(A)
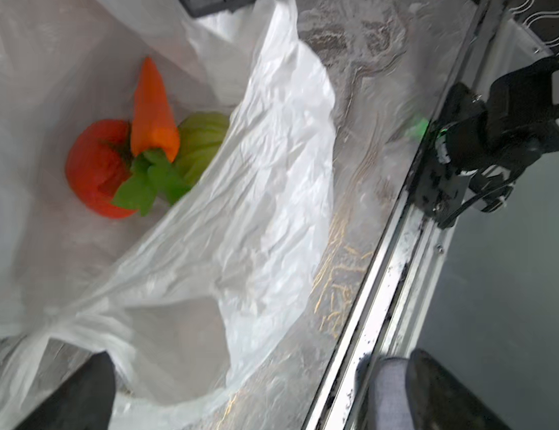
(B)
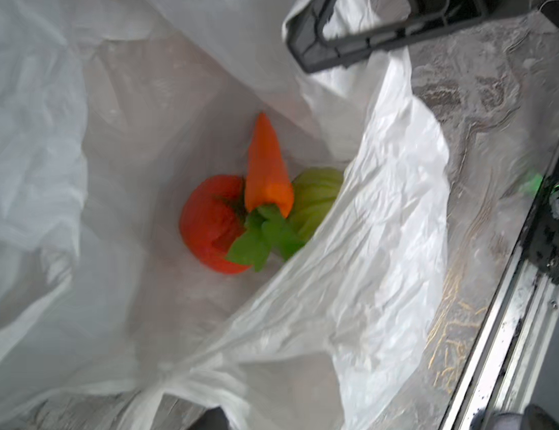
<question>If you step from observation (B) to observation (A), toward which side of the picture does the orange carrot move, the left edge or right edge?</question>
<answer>Left edge</answer>
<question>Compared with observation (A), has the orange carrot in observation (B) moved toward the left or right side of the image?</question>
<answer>Right</answer>
